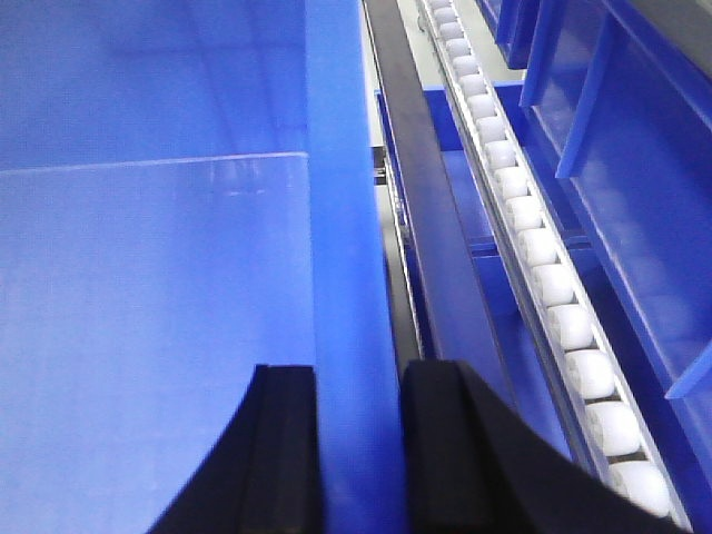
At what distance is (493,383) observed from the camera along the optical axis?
0.991ft

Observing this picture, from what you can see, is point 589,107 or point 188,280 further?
point 589,107

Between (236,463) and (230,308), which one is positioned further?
(230,308)

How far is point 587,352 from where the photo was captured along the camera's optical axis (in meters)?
0.370

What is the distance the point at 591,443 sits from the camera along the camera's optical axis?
1.113 feet

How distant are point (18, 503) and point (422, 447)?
0.277m

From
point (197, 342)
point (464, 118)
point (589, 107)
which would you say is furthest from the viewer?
point (464, 118)

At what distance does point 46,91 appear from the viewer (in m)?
0.272

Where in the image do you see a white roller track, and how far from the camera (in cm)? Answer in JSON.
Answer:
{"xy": [533, 256], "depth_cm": 42.8}

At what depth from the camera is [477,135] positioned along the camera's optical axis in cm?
51.1

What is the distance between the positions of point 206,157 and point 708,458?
0.330 metres

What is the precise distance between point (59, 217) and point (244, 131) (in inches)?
4.38

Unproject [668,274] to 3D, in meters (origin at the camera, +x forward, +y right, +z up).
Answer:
(0.335, 0.188, -0.015)

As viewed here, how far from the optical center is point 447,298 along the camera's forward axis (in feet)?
1.127

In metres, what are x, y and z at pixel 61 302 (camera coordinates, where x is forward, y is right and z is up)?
(0.279, -0.146, -0.026)

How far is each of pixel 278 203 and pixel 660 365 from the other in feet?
0.827

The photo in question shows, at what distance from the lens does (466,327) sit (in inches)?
12.94

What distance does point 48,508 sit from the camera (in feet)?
0.860
